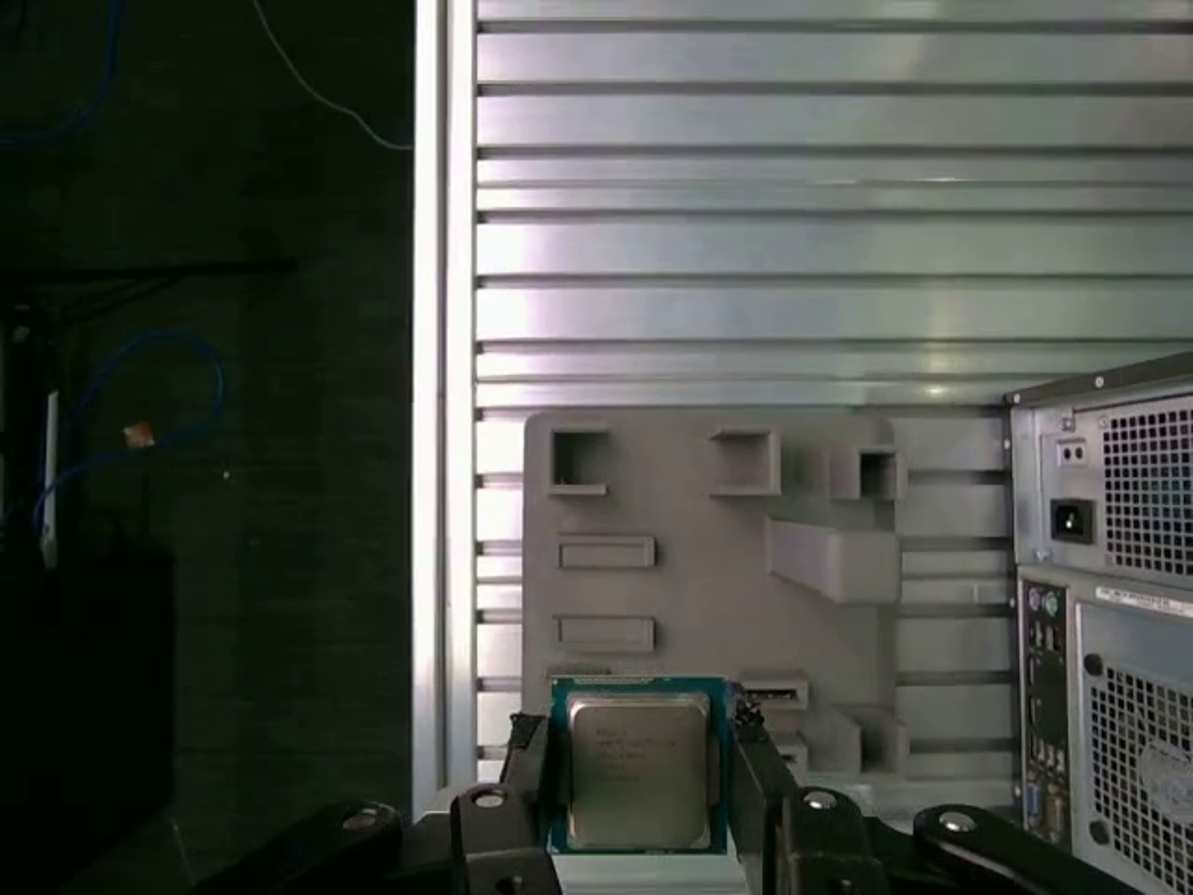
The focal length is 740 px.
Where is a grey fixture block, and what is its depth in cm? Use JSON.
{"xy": [850, 567], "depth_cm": 29.1}
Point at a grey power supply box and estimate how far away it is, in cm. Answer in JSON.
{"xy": [1100, 439], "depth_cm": 37.6}
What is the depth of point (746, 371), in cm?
44.2
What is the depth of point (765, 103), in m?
0.449
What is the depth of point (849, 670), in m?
0.428
